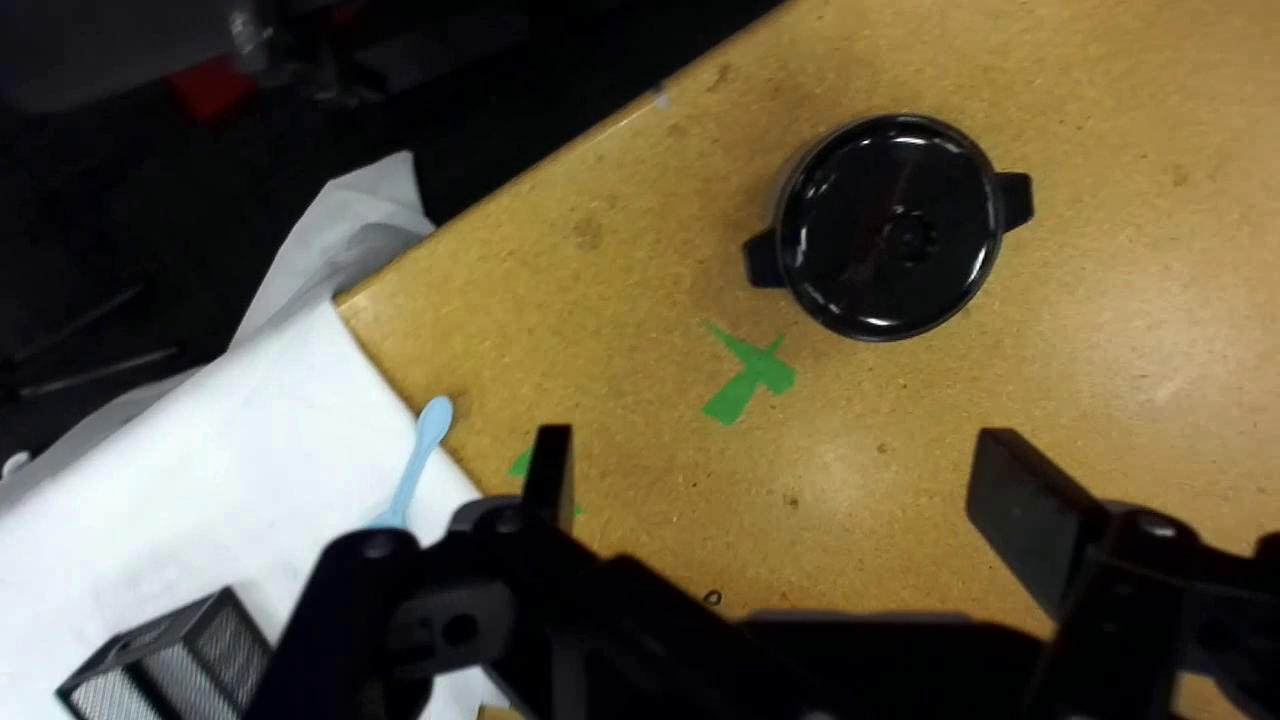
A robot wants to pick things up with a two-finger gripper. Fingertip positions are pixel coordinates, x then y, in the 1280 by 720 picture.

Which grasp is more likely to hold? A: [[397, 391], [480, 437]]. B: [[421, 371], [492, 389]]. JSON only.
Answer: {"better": "A", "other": "slips"}

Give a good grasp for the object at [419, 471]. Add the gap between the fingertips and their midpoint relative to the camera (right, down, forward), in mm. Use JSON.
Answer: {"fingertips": [[398, 437], [471, 416]], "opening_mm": 52, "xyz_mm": [-141, 43, 497]}

